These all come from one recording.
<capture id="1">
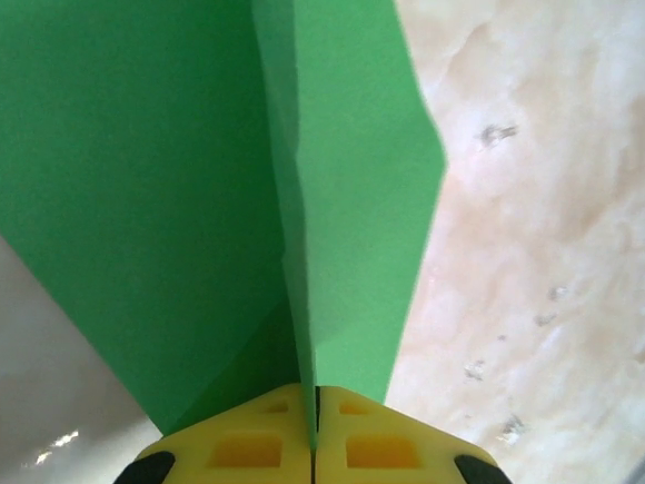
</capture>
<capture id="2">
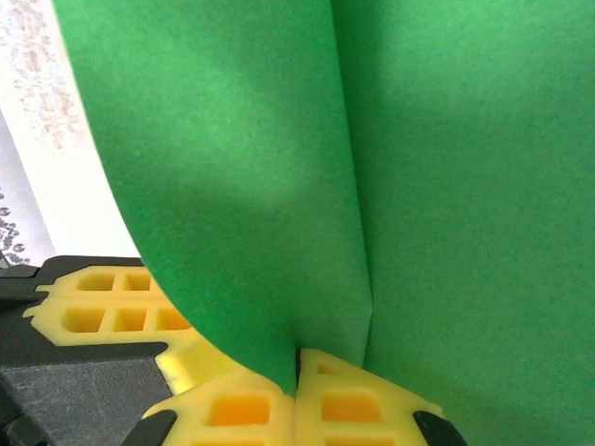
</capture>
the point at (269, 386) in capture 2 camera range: 3 inches
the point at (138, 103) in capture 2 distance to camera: 2 inches
